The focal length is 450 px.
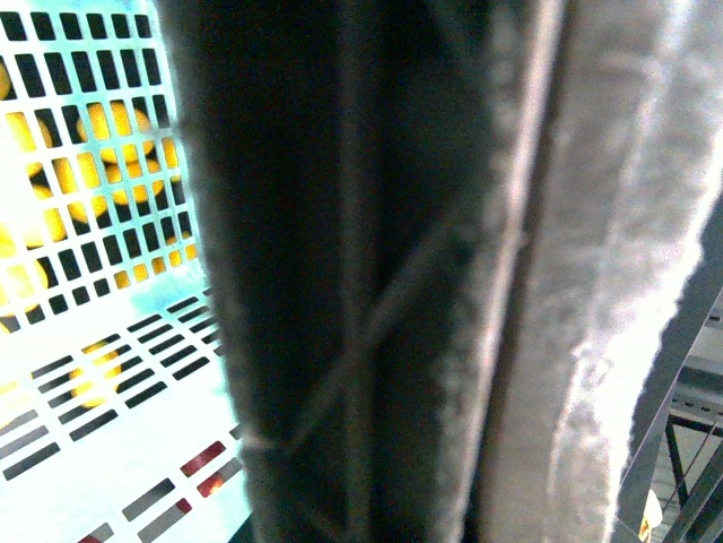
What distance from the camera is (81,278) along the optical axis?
0.281m

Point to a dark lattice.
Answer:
(340, 293)

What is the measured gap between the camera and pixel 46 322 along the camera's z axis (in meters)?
0.269
